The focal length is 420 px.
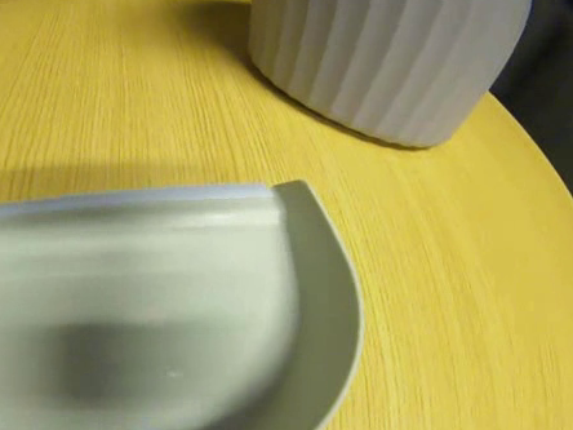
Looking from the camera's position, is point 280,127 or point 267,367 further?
point 280,127

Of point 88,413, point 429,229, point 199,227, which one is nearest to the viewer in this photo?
point 88,413

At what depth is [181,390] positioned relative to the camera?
141 millimetres

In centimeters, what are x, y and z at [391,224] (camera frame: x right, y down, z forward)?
(6.4, 0.3, 24.5)

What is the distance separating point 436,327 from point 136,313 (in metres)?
0.161

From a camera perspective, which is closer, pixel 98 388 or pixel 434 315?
pixel 98 388

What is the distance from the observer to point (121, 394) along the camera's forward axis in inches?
5.18

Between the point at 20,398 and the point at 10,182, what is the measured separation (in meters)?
0.125

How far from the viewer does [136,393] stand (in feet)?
0.440

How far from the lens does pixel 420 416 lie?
179 millimetres

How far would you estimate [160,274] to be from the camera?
0.164m

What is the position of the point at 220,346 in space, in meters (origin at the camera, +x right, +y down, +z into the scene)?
(-0.025, 0.060, 0.157)

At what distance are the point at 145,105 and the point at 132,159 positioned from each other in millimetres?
54

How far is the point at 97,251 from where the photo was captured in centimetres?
15.8

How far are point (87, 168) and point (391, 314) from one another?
0.178m

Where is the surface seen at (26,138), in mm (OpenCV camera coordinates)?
(-137, -56, 197)

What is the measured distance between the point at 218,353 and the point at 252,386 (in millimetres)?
21

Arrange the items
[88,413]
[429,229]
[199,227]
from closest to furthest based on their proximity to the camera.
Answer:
[88,413] < [199,227] < [429,229]

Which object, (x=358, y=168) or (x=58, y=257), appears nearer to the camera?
(x=58, y=257)

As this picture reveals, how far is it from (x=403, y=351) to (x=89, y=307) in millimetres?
153

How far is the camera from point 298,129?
0.269 metres

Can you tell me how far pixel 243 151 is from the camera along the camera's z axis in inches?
9.38

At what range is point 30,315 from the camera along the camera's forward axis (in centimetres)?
13.4
